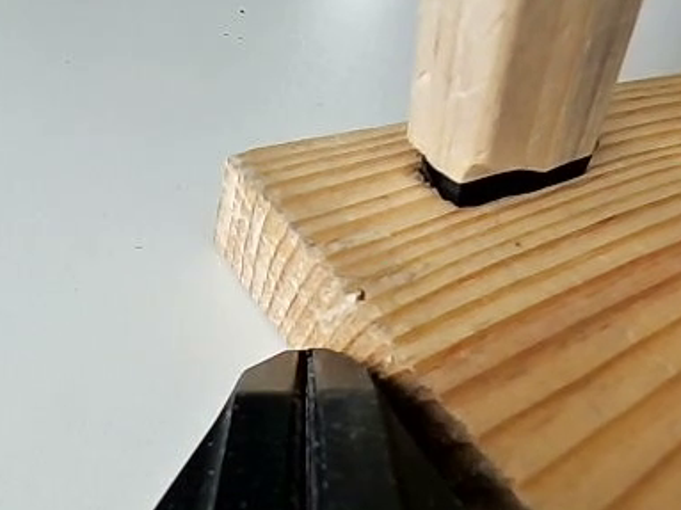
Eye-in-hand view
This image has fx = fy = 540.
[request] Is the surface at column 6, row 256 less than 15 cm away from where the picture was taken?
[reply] Yes.
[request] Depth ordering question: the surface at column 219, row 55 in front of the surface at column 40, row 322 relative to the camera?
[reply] No.
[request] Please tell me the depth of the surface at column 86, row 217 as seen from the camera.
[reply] 11.9 cm.
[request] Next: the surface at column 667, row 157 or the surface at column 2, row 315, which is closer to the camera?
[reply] The surface at column 2, row 315.
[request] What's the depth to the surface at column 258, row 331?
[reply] 10.9 cm.
